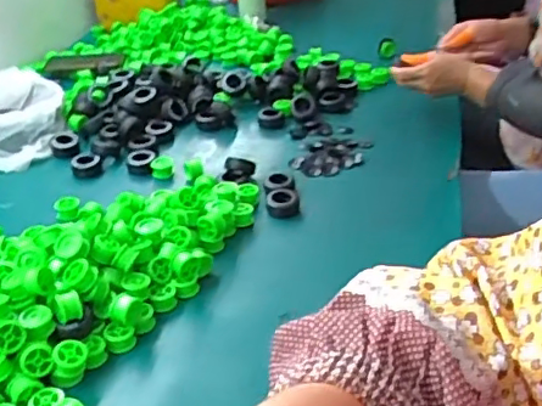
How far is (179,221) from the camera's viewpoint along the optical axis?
0.935 meters

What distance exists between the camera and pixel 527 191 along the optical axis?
1.199m

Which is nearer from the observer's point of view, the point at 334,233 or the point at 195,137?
the point at 334,233

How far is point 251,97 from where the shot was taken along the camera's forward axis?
1.381 meters

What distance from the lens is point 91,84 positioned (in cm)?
144.2

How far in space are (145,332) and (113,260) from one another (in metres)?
0.098

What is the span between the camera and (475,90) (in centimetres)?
123.2

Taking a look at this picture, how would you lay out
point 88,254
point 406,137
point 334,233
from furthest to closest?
point 406,137, point 334,233, point 88,254

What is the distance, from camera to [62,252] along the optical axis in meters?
0.807

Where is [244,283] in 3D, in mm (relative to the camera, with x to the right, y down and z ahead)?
(-36, 110, 930)

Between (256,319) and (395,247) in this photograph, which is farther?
(395,247)

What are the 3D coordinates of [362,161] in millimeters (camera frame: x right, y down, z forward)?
(152, -70, 1139)

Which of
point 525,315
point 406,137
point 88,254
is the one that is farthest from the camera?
point 406,137

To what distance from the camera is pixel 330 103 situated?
1.341m

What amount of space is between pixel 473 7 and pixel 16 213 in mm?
1898

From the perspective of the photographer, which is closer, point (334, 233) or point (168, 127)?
point (334, 233)

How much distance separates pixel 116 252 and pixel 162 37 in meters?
0.945

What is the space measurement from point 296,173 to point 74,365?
49.4cm

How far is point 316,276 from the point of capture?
999 mm

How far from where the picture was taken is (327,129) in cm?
125.7

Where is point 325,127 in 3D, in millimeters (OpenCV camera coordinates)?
(102, -141, 1268)

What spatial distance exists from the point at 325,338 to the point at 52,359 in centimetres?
51.3

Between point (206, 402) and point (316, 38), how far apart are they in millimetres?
1615
